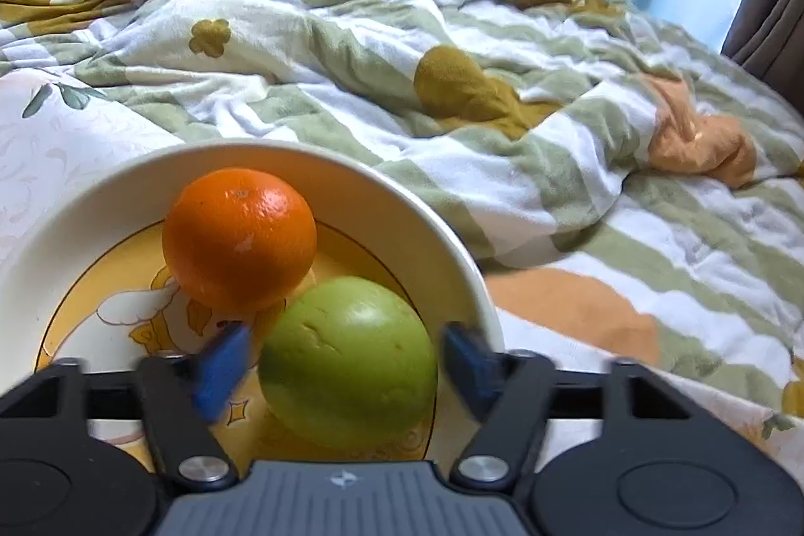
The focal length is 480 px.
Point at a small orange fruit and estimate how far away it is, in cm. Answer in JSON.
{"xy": [240, 233], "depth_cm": 15.5}
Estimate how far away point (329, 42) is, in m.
0.580
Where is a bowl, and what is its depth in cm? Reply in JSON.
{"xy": [85, 288], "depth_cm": 18.3}
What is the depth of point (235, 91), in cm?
56.5
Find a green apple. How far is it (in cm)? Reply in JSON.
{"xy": [347, 368], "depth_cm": 10.8}
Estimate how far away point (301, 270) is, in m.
0.164
